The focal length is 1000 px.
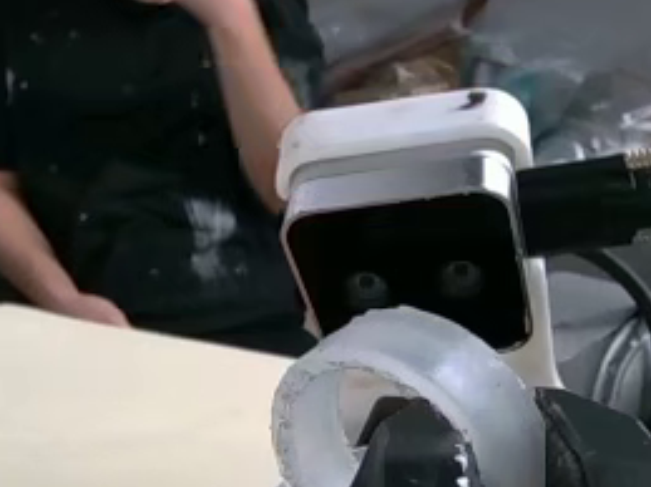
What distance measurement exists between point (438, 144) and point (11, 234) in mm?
950

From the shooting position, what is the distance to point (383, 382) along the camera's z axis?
0.340 ft

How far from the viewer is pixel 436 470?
3.15 inches

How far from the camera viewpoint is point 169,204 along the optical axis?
112.2cm

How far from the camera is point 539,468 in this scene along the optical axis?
9.3 cm

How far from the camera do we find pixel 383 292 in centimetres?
18.1

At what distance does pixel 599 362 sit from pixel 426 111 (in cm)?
12.1

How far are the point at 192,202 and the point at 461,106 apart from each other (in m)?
0.965

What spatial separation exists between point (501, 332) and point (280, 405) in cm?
7.9

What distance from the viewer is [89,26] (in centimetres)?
110.6

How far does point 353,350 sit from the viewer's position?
0.104m

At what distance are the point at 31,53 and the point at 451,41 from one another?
0.694 metres

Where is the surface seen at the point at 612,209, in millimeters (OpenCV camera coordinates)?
(53, -6, 181)

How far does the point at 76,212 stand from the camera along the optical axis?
1.098 m

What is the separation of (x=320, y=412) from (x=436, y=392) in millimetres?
21

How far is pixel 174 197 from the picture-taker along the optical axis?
1124 mm

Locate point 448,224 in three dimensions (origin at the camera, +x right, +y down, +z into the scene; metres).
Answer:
(0.021, -0.003, 0.171)

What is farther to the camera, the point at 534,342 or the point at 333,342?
the point at 534,342

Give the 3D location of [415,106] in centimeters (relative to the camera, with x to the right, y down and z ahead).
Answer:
(1.7, -2.4, 18.2)
